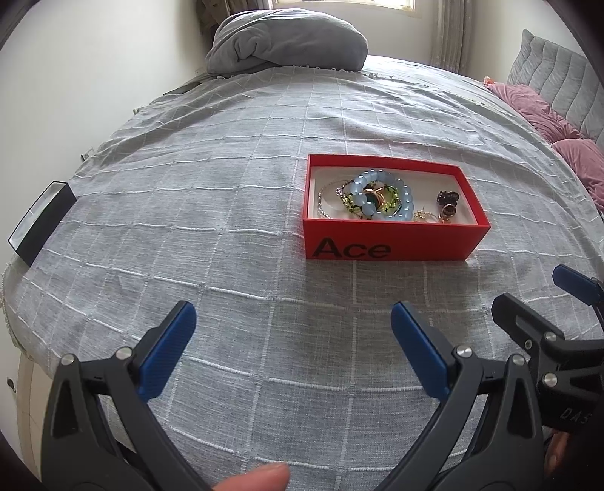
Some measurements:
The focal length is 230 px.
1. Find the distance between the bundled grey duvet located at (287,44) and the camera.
58.1cm
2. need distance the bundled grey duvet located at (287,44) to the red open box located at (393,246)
77.3cm
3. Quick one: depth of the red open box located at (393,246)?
19.4cm
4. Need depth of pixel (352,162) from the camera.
23.2cm
